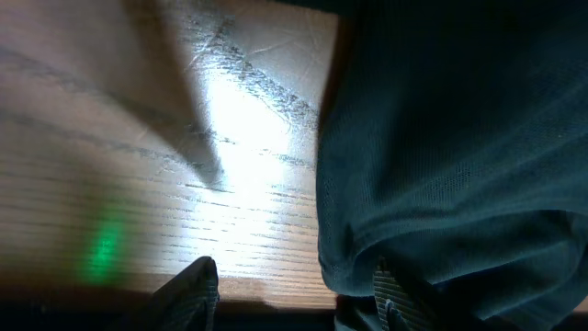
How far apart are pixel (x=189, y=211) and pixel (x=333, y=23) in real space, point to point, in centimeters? 8.1 centimeters
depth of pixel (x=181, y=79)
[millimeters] 76 millimeters
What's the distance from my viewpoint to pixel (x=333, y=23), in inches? 2.8 inches
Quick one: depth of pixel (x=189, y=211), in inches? 4.4 inches
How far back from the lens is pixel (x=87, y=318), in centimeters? 15.5 centimeters
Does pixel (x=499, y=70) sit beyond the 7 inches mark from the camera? Nope
